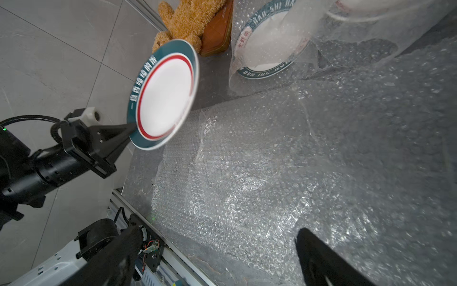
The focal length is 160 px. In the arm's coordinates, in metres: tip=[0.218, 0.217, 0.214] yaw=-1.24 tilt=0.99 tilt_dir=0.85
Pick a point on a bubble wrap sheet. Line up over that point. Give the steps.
Bubble wrap sheet: at (327, 155)
Going straight down, the gripper lands at: (301, 218)
Gap right in the image ~ 0.050 m
Gap up in the image ~ 0.084 m
Image right, in the arm's axes = (cos(yaw), sin(yaw)) = (cos(-1.24), sin(-1.24)) = (0.325, -0.946)
Image up, in the arm's axes = (-sin(yaw), cos(yaw)) = (0.946, 0.325)
Move = gap right * image right + gap up * image up = 0.050 * (0.325, -0.946) + 0.084 * (0.946, 0.325) = (0.096, -0.020) m
Target = tip + move = (0.218, 0.217) + (0.096, -0.020) = (0.314, 0.197) m
Distance to move = sqrt(0.096**2 + (-0.020)**2) = 0.098 m
Lined up before moving (within 0.02 m)? 0.098 >= 0.02, so no
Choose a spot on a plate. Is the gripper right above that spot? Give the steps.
Plate: at (164, 90)
Going straight down, the gripper lands at: (301, 218)
Gap right in the image ~ -0.184 m
Gap up in the image ~ 0.211 m
Image right, in the arm's axes = (cos(yaw), sin(yaw)) = (cos(-1.24), sin(-1.24)) = (0.325, -0.946)
Image up, in the arm's axes = (-sin(yaw), cos(yaw)) = (0.946, 0.325)
Move = gap right * image right + gap up * image up = -0.184 * (0.325, -0.946) + 0.211 * (0.946, 0.325) = (0.140, 0.243) m
Target = tip + move = (0.218, 0.217) + (0.140, 0.243) = (0.358, 0.460) m
Distance to move = sqrt(0.140**2 + 0.243**2) = 0.280 m
Lined up (within 0.02 m)? 0.280 >= 0.02, so no
